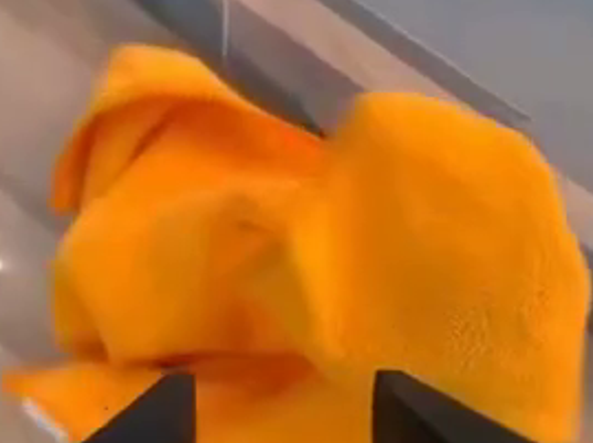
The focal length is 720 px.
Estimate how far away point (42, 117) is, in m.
0.29
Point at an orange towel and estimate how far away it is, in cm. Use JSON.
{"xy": [289, 258], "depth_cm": 19.7}
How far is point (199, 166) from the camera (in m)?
0.24
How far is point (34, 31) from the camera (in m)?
0.30
